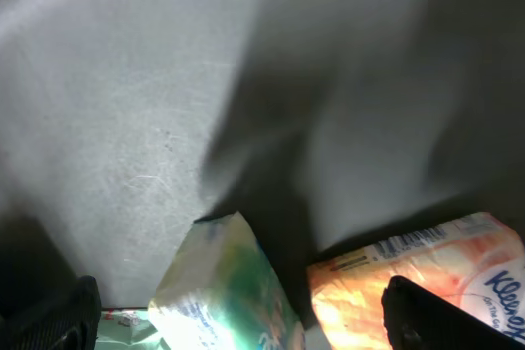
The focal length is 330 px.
The image puts the green packet @ x=223, y=316 at a depth of 10 cm.
